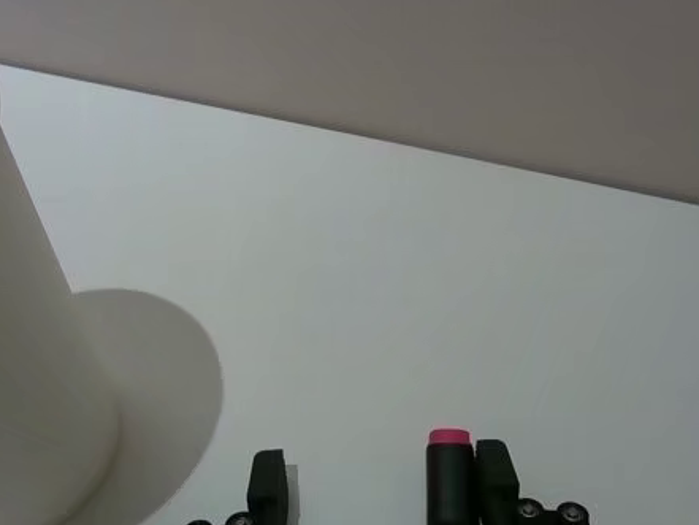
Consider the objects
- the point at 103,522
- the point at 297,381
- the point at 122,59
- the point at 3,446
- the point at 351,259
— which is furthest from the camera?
the point at 122,59

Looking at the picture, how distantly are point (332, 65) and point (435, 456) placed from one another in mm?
179

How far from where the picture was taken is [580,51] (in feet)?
0.727

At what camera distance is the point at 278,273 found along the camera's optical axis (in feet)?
0.773

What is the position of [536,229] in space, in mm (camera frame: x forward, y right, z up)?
(237, 71, 13)

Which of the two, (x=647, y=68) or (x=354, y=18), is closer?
(x=647, y=68)

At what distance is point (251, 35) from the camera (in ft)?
0.898

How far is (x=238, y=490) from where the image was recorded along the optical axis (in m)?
0.183

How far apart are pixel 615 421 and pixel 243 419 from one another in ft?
0.380

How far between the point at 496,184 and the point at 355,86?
75 mm

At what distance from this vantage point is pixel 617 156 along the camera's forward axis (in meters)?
0.249

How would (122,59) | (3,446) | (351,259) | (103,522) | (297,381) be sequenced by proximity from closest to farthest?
1. (3,446)
2. (103,522)
3. (297,381)
4. (351,259)
5. (122,59)

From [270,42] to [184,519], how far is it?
19.3 cm

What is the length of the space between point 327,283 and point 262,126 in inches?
3.95

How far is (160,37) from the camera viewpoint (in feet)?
0.962

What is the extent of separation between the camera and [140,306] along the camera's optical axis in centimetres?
23.2

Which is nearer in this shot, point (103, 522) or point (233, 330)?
point (103, 522)

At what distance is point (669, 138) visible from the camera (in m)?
0.234

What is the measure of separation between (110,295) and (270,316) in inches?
2.49

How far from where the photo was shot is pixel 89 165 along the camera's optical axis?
28.7cm

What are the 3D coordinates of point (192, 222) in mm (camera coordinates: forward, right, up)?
(258, -64, 16)

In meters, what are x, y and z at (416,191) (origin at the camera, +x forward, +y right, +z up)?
(0.257, 0.027, 0.029)

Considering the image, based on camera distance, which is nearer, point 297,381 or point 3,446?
point 3,446
